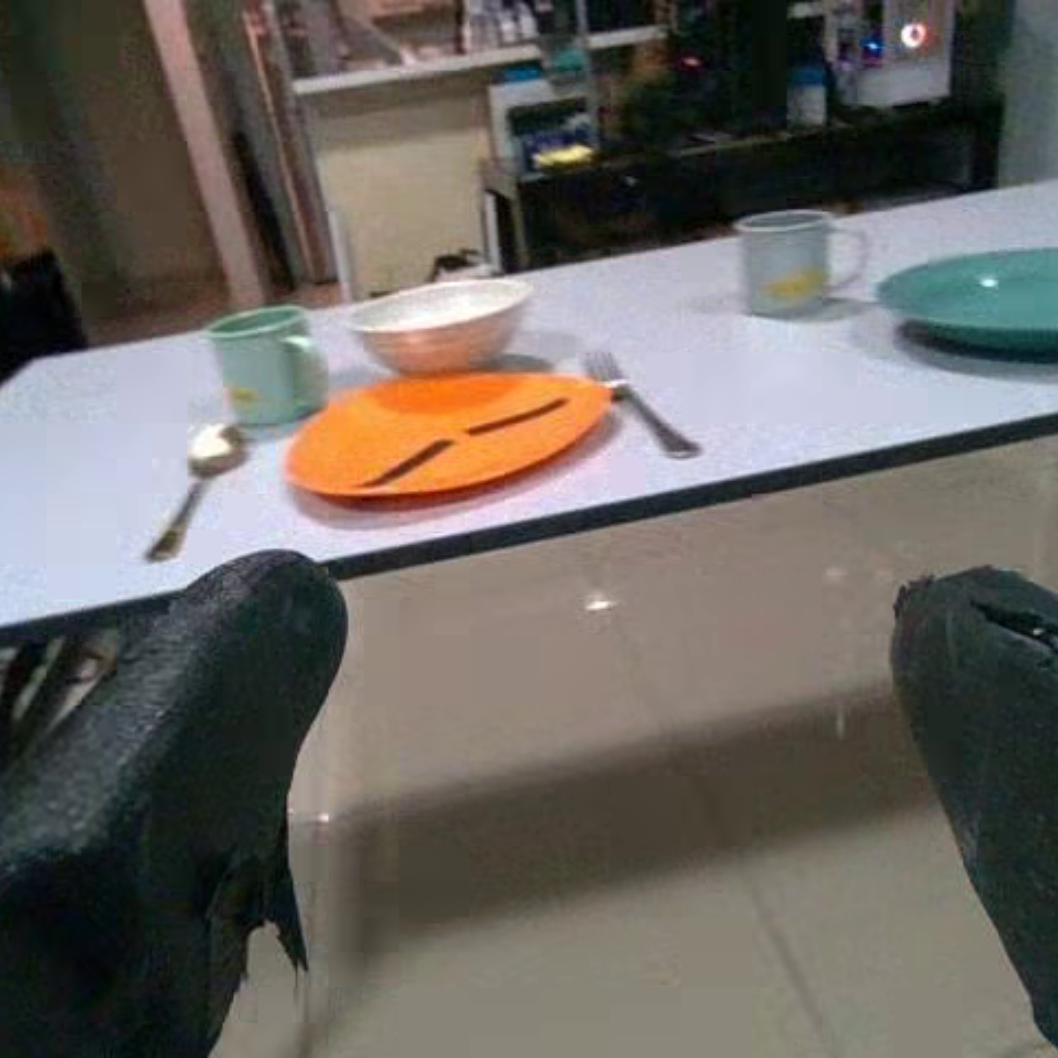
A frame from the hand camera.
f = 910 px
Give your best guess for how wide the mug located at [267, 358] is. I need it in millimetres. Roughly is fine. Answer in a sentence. To grasp the mug located at [267, 358], the gripper must open about 75mm.
